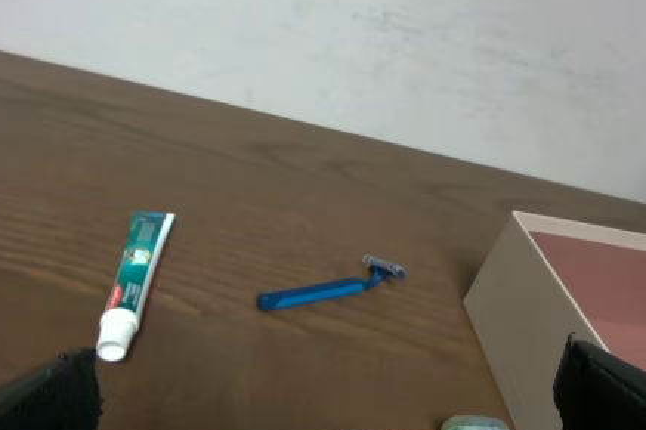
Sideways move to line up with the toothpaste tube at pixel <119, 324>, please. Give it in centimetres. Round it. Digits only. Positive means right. -11
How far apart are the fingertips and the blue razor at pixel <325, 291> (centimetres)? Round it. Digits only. 26
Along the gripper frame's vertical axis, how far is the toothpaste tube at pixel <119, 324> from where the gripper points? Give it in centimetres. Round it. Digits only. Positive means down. 11
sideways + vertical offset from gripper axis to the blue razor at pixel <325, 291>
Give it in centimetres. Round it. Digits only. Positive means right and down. 1, 14
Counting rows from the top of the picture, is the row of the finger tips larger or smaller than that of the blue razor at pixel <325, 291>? larger
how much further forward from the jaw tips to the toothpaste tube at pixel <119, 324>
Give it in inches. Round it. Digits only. 5
